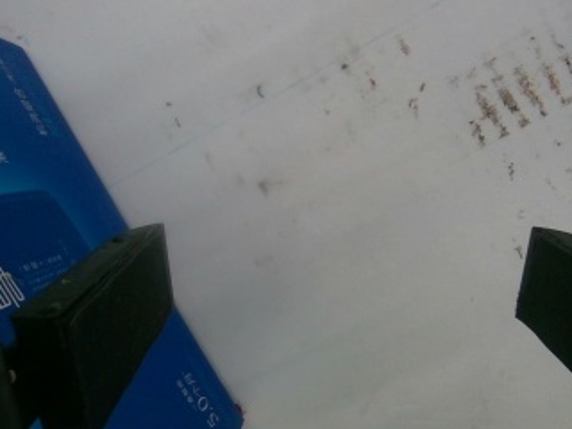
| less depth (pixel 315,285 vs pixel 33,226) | Pixel 33,226. |
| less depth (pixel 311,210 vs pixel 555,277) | Pixel 555,277. |
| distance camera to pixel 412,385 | 9 inches. |
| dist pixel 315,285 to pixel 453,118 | 5 inches. |
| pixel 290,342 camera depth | 9 inches. |
